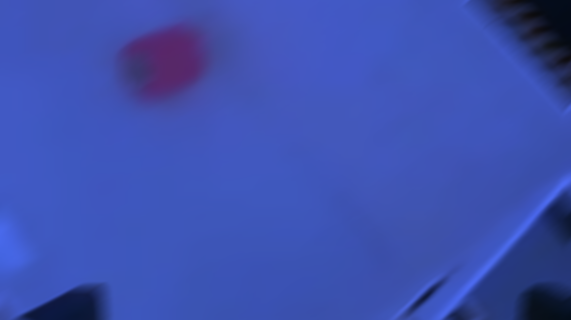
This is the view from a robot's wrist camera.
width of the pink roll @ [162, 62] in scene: 6.9 centimeters
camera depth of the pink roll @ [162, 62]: 49.2 centimeters
